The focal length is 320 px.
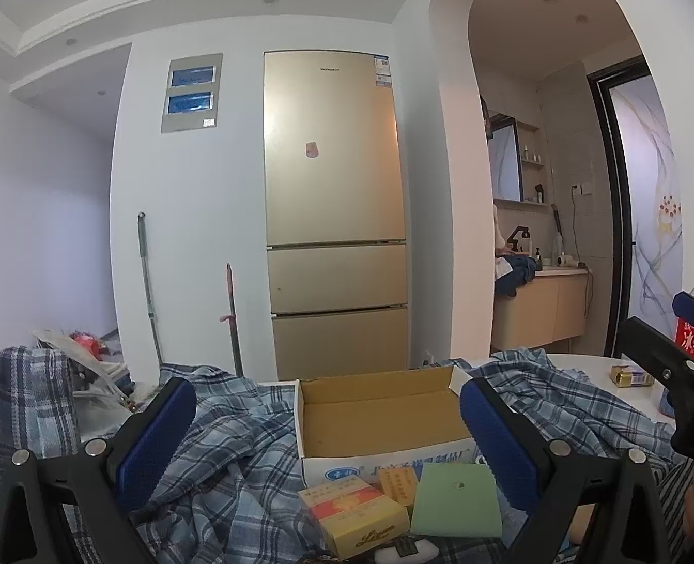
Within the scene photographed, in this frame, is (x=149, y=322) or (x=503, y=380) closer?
(x=503, y=380)

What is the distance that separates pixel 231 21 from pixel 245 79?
0.504 meters

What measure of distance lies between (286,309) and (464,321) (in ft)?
2.635

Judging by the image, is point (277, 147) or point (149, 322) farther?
point (149, 322)

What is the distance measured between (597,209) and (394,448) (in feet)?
6.925

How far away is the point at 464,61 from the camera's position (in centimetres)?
125.0

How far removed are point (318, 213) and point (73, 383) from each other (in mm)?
951

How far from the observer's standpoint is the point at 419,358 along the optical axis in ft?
5.586

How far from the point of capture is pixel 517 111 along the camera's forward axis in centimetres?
180.3

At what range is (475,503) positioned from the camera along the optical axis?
0.191 metres

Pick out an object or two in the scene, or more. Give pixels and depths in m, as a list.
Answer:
- small boxes [355,512]: 0.183 m
- cardboard box [381,419]: 0.383 m
- plaid cloth [226,460]: 0.259 m

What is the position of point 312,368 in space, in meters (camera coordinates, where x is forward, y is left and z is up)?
(1.177, 0.128, -0.329)

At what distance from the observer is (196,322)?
1551 mm

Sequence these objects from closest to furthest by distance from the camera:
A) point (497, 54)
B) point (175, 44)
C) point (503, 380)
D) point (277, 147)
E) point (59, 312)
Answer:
1. point (503, 380)
2. point (277, 147)
3. point (175, 44)
4. point (497, 54)
5. point (59, 312)

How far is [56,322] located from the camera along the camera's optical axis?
2.017m

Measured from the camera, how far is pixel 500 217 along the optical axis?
182.9 centimetres

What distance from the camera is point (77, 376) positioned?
30.9 centimetres

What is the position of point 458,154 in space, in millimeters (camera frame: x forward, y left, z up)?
(1296, -510, 576)
